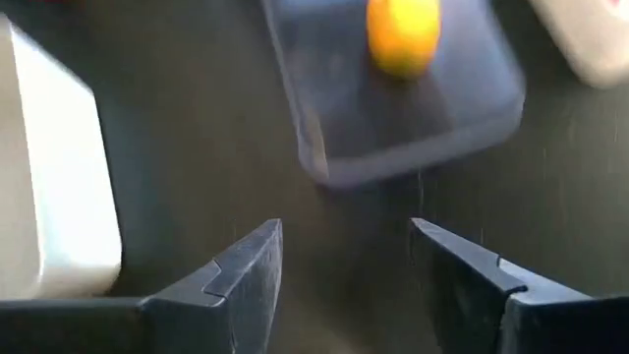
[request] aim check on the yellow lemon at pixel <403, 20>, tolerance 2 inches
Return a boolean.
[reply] false
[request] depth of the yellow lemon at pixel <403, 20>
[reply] 9.2 inches
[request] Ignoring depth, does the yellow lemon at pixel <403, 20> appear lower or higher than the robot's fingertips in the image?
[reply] higher
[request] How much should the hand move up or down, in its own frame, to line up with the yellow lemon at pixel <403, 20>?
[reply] up by 3.2 inches
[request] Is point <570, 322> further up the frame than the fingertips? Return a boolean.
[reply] false
